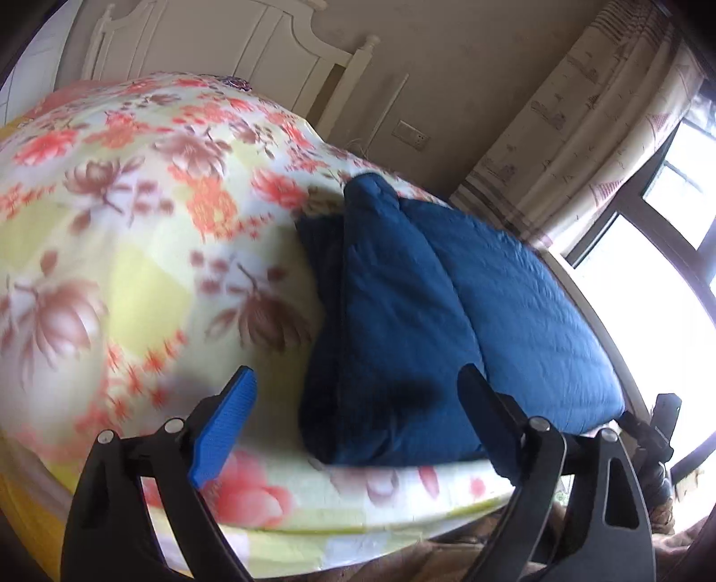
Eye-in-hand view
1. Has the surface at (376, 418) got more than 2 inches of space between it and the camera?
yes
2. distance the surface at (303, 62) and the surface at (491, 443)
~50.6 inches
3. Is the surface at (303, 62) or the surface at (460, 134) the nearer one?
the surface at (303, 62)
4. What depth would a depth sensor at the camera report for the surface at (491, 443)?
~3.1 inches
